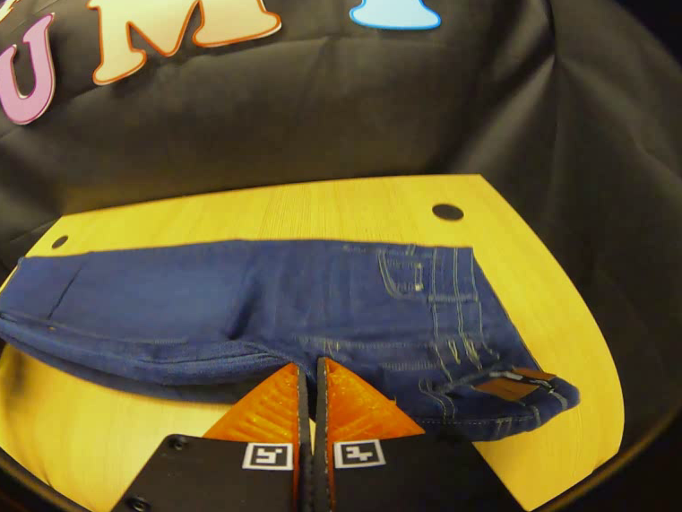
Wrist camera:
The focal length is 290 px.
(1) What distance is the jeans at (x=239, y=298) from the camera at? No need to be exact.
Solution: The depth is 33 cm.
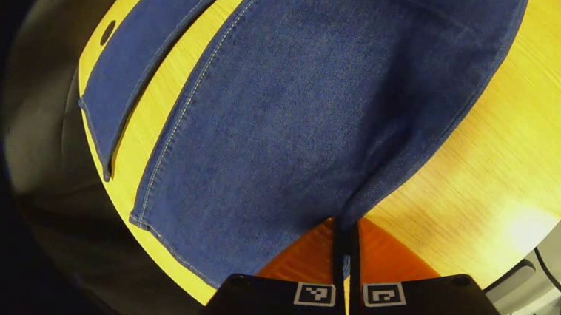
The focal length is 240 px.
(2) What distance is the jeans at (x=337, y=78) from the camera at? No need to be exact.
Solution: The depth is 12 cm.
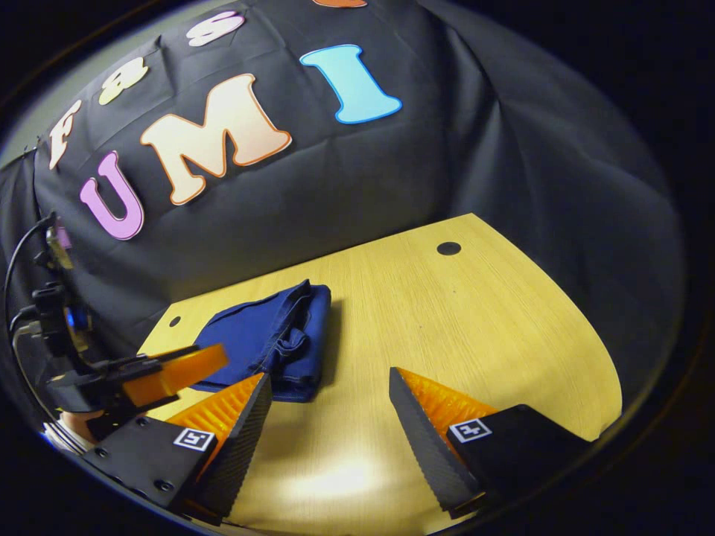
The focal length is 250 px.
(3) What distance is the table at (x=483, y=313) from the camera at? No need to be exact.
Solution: The depth is 35 cm.
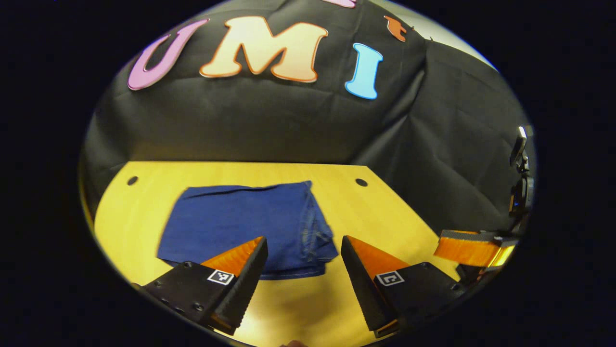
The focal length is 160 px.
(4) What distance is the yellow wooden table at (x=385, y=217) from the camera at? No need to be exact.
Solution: The depth is 42 cm.
